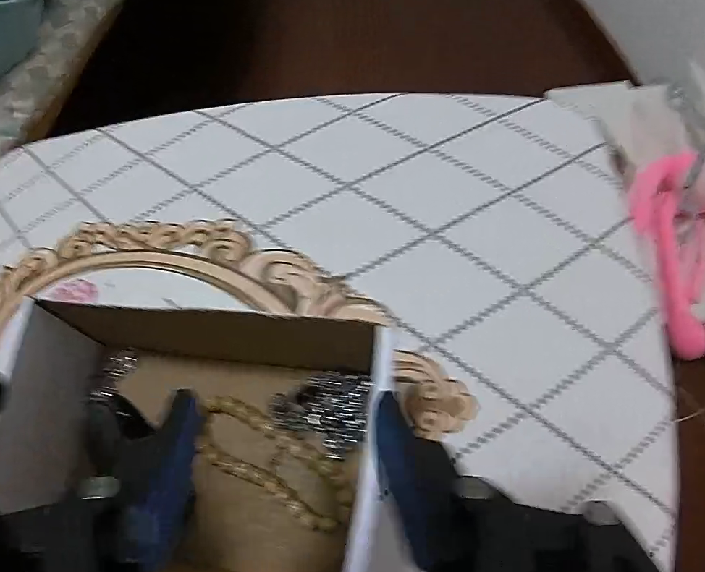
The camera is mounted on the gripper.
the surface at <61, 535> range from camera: 2.2 inches
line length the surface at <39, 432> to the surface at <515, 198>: 12.4 inches
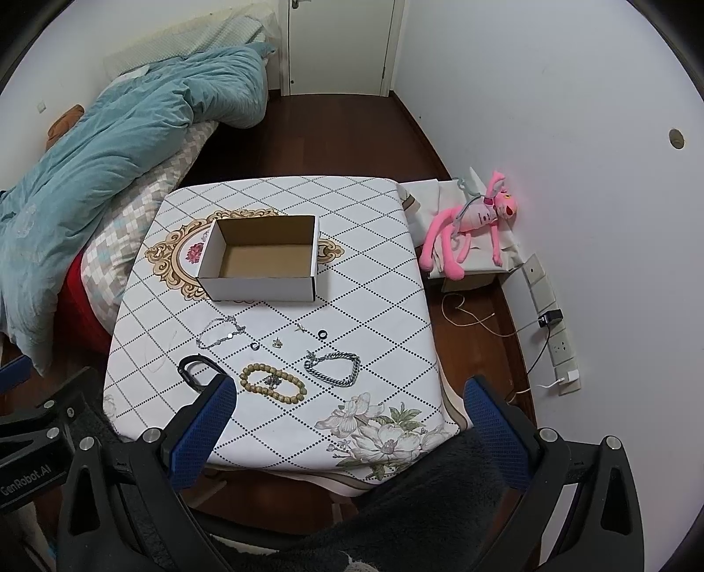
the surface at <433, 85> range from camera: 45.6 inches
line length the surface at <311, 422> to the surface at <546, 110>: 38.3 inches
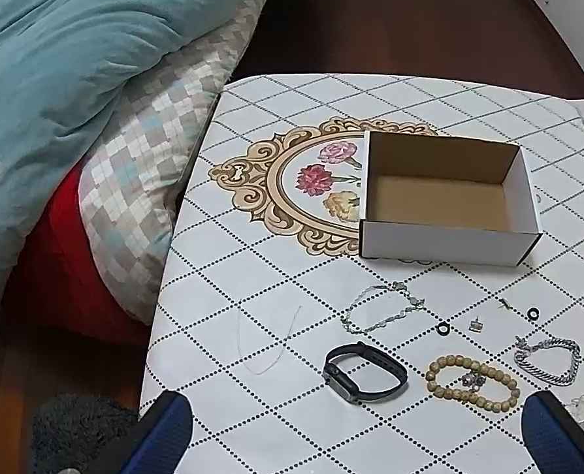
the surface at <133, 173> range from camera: 19.6 inches
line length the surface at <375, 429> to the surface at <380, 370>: 2.2 inches
